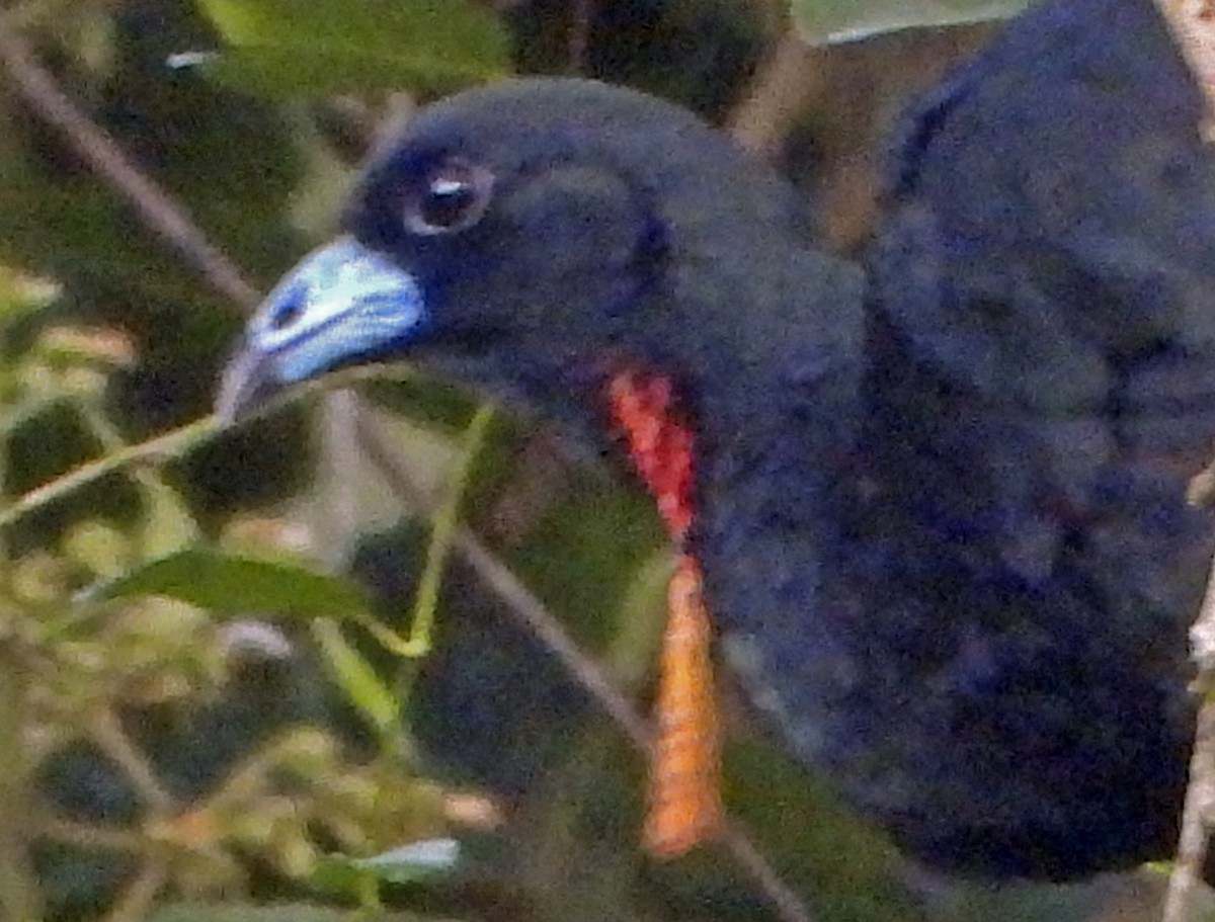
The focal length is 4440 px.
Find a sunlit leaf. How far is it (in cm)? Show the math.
Pixel: (239, 586)
Opposite edges: (93, 590), (366, 600)
Size in the image = √((366 - 93)² + (600 - 590)²) = 273 px
Real size ≈ 4.1 cm
Depth = focal length × real size / size in the image = 4440 × 4.1 / 273 = 66.7 cm
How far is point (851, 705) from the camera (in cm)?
67.3
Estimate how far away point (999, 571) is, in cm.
65.4
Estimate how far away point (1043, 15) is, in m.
0.675
